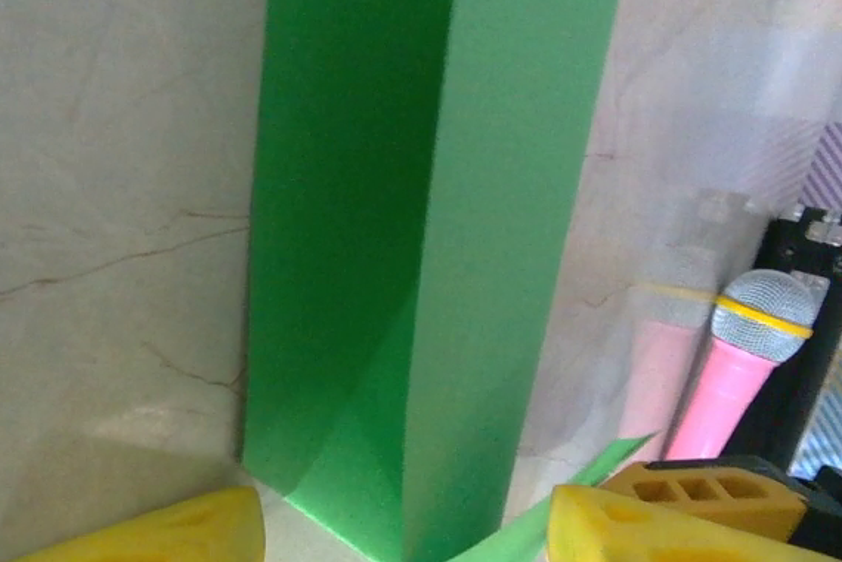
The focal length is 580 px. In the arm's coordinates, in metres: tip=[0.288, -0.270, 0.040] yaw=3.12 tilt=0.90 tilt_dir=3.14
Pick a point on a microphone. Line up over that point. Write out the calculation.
Microphone: pixel (764, 317)
Spot straight below the gripper: (311, 461)
Gap right in the picture ~ 0.305 m
Gap up in the picture ~ -0.080 m (measured parallel to the ground, though from here the point appears above the landing spot)
Picture right, in the arm's axes = (cos(yaw), sin(yaw)) = (cos(3.12), sin(3.12)) = (-1.000, 0.022)
Picture up, in the arm's axes = (-sin(yaw), cos(yaw)) = (-0.022, -1.000)
Move = gap right * picture right + gap up * picture up = 0.305 * (-1.000, 0.022) + (-0.080) * (-0.022, -1.000) = (-0.303, 0.087) m
Goal = tip + move = (0.288, -0.270) + (-0.303, 0.087) = (-0.015, -0.183) m
Length of the move = sqrt((-0.303)**2 + 0.087**2) = 0.315 m
Lined up already (within 0.02 m)? 0.315 >= 0.02, so no
